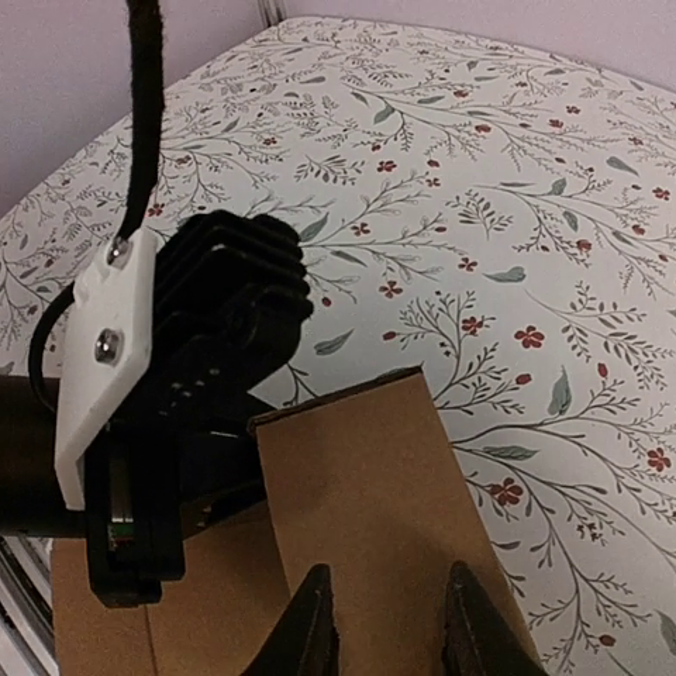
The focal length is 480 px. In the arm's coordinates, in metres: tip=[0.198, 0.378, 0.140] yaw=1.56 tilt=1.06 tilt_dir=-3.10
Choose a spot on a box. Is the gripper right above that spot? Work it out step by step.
Box: pixel (369, 499)
Spot straight below the gripper: (398, 594)
Gap right in the image ≈ -0.007 m
Gap up in the image ≈ 0.028 m
Image right, in the arm's axes = (cos(yaw), sin(yaw)) = (cos(1.56), sin(1.56)) = (0.011, 1.000)
Image up, in the arm's axes = (-sin(yaw), cos(yaw)) = (-1.000, 0.011)
Move = gap right × image right + gap up × image up = -0.007 × (0.011, 1.000) + 0.028 × (-1.000, 0.011) = (-0.028, -0.007) m
Goal = tip + move = (0.198, 0.378) + (-0.028, -0.007) = (0.170, 0.371) m
Distance to move = √((-0.028)² + (-0.007)²) = 0.029 m
Lined up (within 0.02 m)? 0.029 ≥ 0.02, so no
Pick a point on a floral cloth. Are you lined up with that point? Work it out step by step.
Floral cloth: pixel (595, 254)
Spot straight below the gripper: (398, 594)
Gap right in the image ≈ 0.140 m
Gap up in the image ≈ 0.215 m
Image right, in the arm's axes = (cos(yaw), sin(yaw)) = (cos(1.56), sin(1.56)) = (0.011, 1.000)
Image up, in the arm's axes = (-sin(yaw), cos(yaw)) = (-1.000, 0.011)
Move = gap right × image right + gap up × image up = 0.140 × (0.011, 1.000) + 0.215 × (-1.000, 0.011) = (-0.213, 0.142) m
Goal = tip + move = (0.198, 0.378) + (-0.213, 0.142) = (-0.015, 0.520) m
Distance to move = √((-0.213)² + 0.142²) = 0.256 m
Lined up (within 0.02 m)? 0.256 ≥ 0.02, so no
